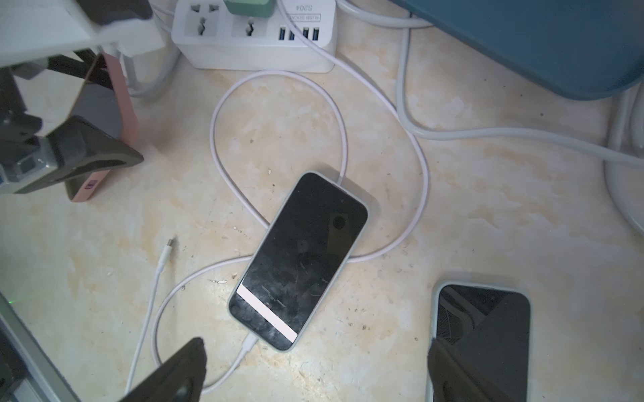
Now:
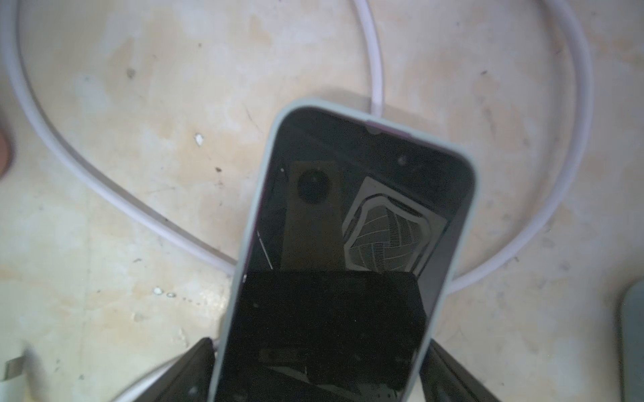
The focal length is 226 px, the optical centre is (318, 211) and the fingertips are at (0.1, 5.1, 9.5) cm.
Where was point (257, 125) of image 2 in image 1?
[293, 172]
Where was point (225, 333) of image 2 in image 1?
[257, 251]
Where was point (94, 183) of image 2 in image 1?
[225, 177]
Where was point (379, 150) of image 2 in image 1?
[334, 194]
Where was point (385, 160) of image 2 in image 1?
[336, 199]
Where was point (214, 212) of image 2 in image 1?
[267, 201]
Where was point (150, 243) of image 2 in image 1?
[238, 207]
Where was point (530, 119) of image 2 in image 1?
[405, 197]
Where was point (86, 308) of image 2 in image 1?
[204, 227]
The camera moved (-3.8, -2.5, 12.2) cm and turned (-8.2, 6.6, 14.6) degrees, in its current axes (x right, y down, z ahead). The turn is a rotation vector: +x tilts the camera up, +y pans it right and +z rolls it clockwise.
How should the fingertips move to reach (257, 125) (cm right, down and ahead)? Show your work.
Match in image 1: (293, 172)
Lens distortion: small
Corrected for the turn = (293, 172) rotated by (8.2, -6.6, -14.6) degrees = (251, 148)
Parallax in y = 148 - 125 = 23 px
Pixels from centre = 148 - 211 = -63 px
Depth = (focal length × move down - pixels from centre × move ahead) / parallax = (226 × (-2.5) - (-63) × 12.2) / 23 = (-565 - (-768.6)) / 23 = 203.6 / 23 = 8.9 cm
Right of the camera ≈ -2.4 cm
Down from the camera ≈ -3.2 cm
From the fingertips = (right, down, depth) - fingertips = (-2.4, -3.2, 8.9) - (0.1, 5.1, 9.5) = (-2.5, -8.3, -0.6) cm
Would the fingertips close on that exact spot? no
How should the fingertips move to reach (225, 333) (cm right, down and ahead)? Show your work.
Match in image 1: (257, 251)
Lens distortion: small
Corrected for the turn = (257, 251) rotated by (8.2, -6.6, -14.6) degrees = (238, 237)
Parallax in y = 237 - 333 = -96 px
Pixels from centre = 237 - 211 = 26 px
Depth = (focal length × move down - pixels from centre × move ahead) / parallax = (226 × (-2.5) - 26 × 12.2) / (-96) = (-565 - 317.2) / (-96) = -882.2 / (-96) = 9.2 cm
Right of the camera ≈ -3.8 cm
Down from the camera ≈ 4.6 cm
From the fingertips = (right, down, depth) - fingertips = (-3.8, 4.6, 9.2) - (0.1, 5.1, 9.5) = (-3.9, -0.5, -0.3) cm
Would the fingertips close on that exact spot? maybe
